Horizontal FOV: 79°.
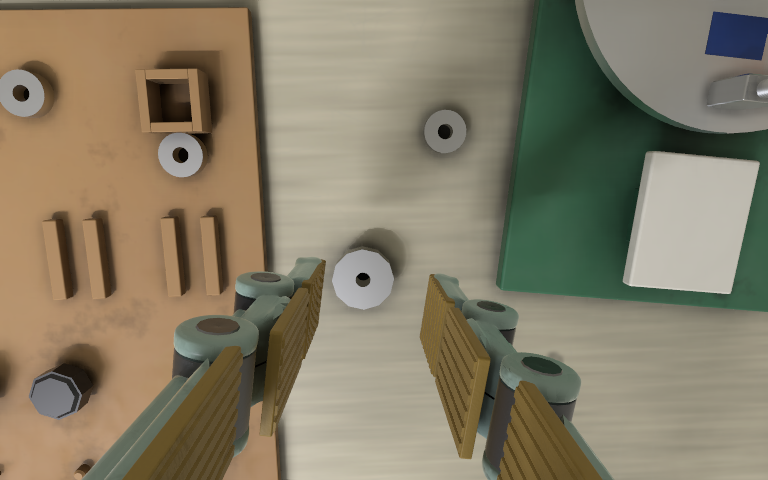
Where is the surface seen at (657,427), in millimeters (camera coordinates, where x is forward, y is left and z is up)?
(311, -182, -125)

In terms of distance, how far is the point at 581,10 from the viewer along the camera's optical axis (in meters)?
0.22

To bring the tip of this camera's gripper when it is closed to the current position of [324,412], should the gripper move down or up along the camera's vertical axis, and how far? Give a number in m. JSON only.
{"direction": "down", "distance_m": 0.079}

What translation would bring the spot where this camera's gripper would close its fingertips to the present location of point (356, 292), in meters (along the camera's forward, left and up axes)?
(0.075, 0.012, 0.002)

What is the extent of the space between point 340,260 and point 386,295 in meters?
0.03

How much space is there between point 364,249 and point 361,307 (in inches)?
1.36

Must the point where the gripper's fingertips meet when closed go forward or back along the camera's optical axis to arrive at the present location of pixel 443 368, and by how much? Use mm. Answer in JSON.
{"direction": "back", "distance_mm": 28}

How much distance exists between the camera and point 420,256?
28.5 centimetres

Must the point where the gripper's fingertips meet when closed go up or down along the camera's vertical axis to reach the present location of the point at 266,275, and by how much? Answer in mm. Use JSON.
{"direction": "up", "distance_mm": 19}

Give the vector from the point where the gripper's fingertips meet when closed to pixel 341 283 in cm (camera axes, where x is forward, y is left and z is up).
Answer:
(7.4, 2.0, 0.7)

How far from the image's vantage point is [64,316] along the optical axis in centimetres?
27.6

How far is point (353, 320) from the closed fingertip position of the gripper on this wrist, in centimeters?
9.6

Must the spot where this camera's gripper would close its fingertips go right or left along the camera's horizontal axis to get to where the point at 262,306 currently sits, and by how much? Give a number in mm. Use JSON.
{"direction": "left", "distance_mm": 35}

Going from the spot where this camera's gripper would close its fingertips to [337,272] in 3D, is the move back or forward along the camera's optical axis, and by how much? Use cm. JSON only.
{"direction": "forward", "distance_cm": 7.2}

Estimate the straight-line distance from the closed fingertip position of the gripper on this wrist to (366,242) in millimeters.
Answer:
91

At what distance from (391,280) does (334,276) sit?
33 mm

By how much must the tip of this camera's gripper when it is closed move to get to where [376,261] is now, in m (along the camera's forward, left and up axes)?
(0.072, 0.000, 0.020)

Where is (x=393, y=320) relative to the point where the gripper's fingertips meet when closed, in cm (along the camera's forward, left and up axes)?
(9.4, -1.0, -1.8)

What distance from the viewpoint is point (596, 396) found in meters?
0.30

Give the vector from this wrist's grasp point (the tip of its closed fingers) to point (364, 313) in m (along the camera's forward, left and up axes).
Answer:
(0.093, 0.008, -0.013)
